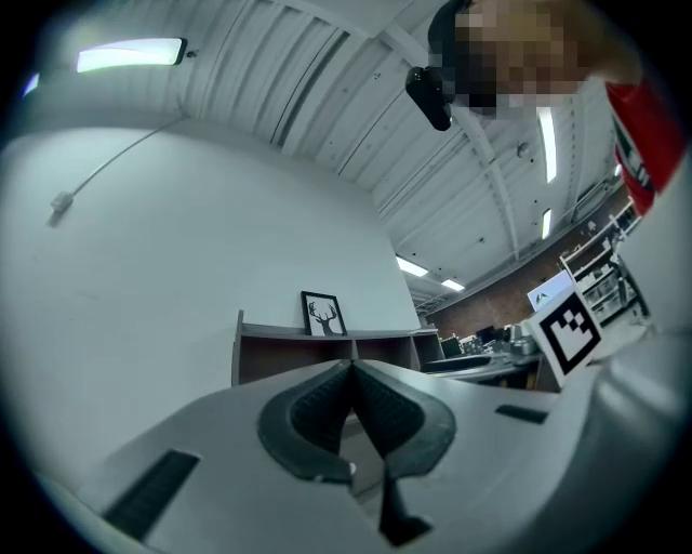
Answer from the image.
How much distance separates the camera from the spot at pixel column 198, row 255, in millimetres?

Estimated at 438 mm.

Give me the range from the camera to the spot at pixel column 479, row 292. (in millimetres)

4022 mm, roughly.

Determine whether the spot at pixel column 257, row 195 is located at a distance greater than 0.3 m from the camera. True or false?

true

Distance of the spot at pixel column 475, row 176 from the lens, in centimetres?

It's 162.1 cm away.

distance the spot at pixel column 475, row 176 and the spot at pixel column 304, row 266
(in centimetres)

approx 244.3 cm

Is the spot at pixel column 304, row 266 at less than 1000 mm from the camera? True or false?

true

